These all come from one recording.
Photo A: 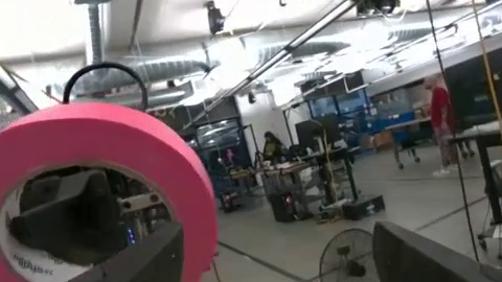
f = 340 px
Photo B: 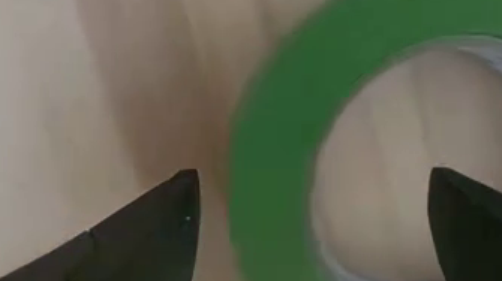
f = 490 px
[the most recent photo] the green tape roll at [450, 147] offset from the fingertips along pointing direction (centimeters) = 4.2
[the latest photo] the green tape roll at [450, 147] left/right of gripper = right
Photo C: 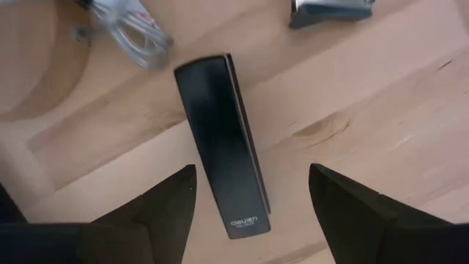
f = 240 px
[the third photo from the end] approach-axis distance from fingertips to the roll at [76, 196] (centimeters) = 10.1
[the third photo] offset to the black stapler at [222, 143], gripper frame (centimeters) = 1.6 to the left, 0.6 up, 2.2 forward
